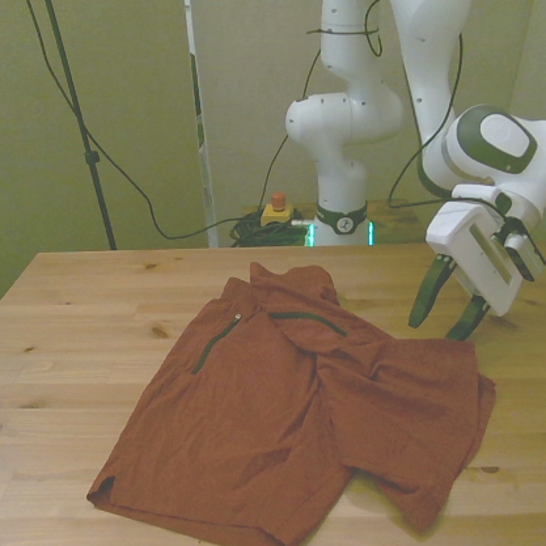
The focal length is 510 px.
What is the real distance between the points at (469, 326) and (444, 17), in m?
0.432
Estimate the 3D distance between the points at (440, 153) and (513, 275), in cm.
20.3
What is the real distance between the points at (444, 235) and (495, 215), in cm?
8.3
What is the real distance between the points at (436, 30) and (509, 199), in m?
0.271
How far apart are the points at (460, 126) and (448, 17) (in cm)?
16.5
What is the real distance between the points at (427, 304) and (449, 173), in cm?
21.2
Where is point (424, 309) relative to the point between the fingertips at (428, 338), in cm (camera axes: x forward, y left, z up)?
-3.4, 1.6, 4.0
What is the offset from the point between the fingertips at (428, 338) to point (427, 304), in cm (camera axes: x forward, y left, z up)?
-3.4, 1.3, 4.7
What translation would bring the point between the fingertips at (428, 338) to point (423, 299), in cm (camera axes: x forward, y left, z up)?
-2.6, 1.5, 5.3
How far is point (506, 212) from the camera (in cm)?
65.1
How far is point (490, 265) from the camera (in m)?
0.685
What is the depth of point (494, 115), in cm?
66.6
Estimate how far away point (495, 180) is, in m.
0.691
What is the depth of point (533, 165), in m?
0.674
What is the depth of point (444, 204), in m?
0.661
